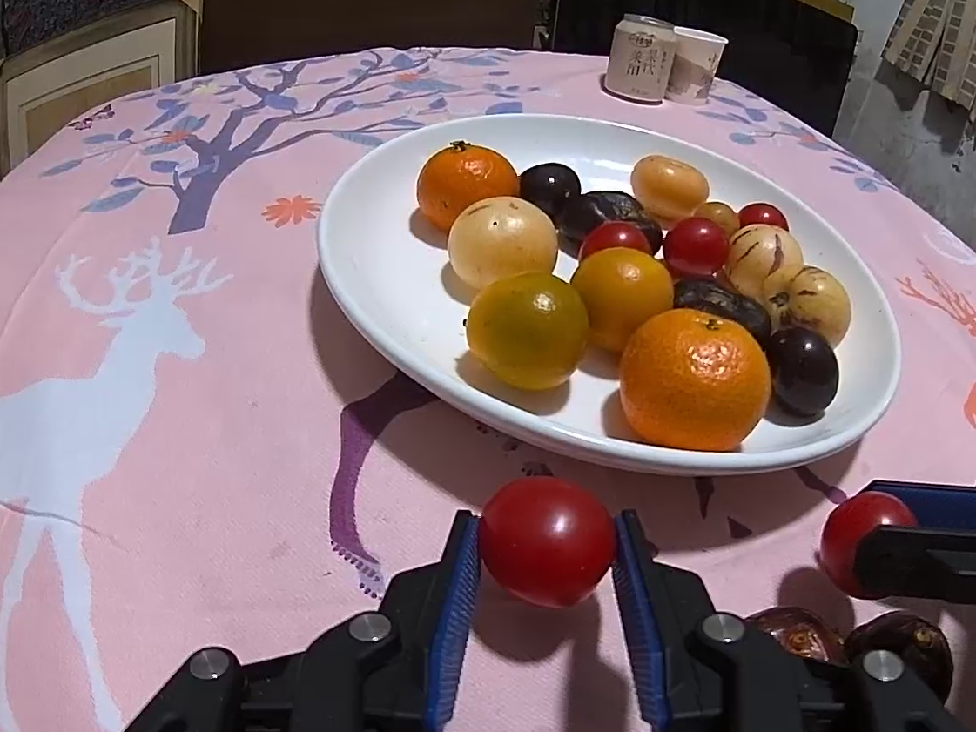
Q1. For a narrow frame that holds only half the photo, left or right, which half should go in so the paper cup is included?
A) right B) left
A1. A

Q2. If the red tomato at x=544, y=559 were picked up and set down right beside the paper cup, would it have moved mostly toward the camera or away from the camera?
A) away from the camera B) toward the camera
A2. A

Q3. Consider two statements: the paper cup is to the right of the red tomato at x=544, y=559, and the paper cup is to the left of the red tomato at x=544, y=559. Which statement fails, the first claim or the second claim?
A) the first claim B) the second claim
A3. B

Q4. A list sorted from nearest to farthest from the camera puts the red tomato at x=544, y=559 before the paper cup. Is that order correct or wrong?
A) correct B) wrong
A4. A

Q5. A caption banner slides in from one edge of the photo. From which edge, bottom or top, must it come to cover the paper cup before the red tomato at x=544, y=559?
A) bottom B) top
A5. B

